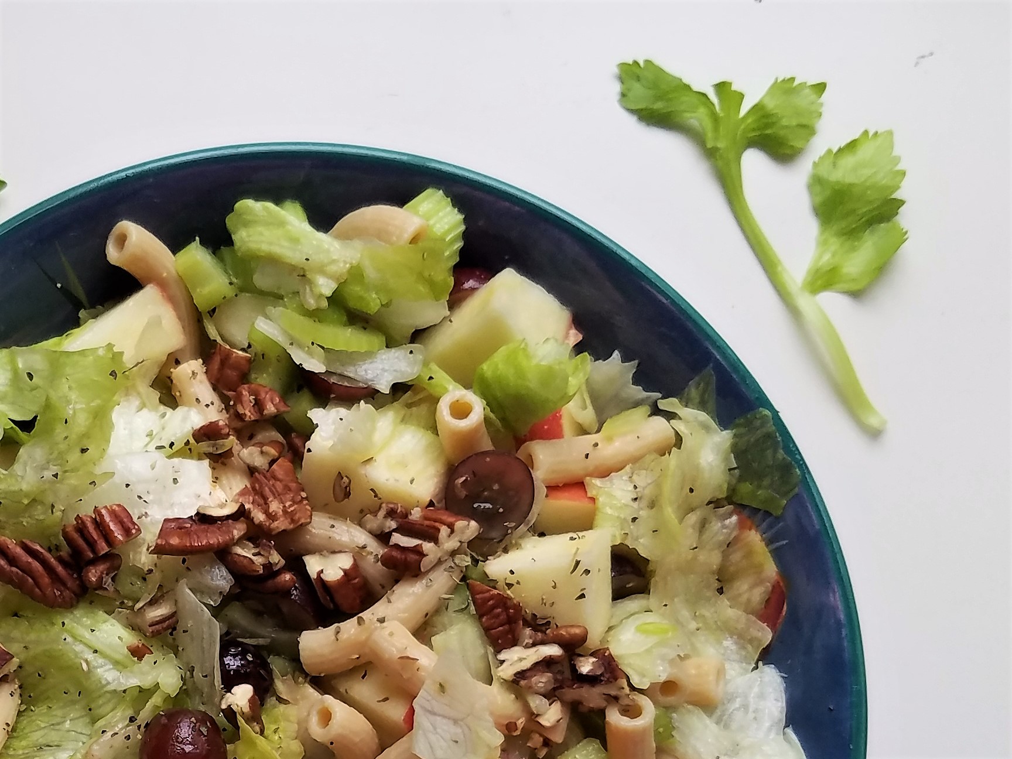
As the crow flies, the chopped celery piece at (x=328, y=333) to the chopped pecan piece at (x=197, y=536) is 2.1 in.
The maximum extent of the chopped celery piece at (x=328, y=333) is roughly 1.1 in.
The overall length of the apple chunk at (x=494, y=324) works out to 1.2 in.
The span of the chopped pecan piece at (x=197, y=536) along its longest direction is 0.8 in.
The curved pasta noodle at (x=361, y=626) and the apple chunk at (x=494, y=324) sit about 2.9 in from each other.
The chopped pecan piece at (x=197, y=536) lies at roughly 10.6 in from the camera.
The true length of the curved pasta noodle at (x=361, y=626), not its pixel size, is 1.5 in.
